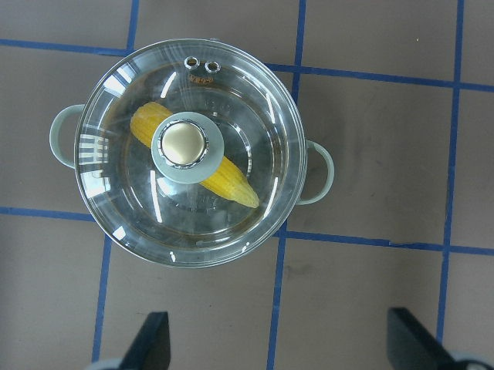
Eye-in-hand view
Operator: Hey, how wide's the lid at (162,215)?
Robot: From the image, the width of the lid at (162,215) is estimated at 24.4 cm.
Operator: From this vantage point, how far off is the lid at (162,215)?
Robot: The estimated depth of the lid at (162,215) from the camera is 44.5 cm.
